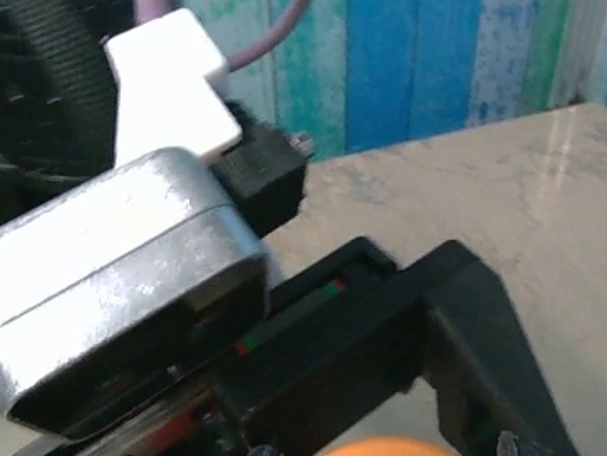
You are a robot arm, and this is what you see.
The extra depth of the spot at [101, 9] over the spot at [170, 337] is 0.062 m.
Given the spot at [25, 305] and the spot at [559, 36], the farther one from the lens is the spot at [559, 36].
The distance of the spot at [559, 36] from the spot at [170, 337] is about 0.803 m.
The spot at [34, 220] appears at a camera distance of 0.096 m.
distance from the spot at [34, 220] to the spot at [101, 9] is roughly 0.085 m
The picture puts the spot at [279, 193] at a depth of 0.116 m.
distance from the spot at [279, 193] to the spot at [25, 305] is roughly 0.044 m
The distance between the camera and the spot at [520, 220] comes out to 0.594 m.
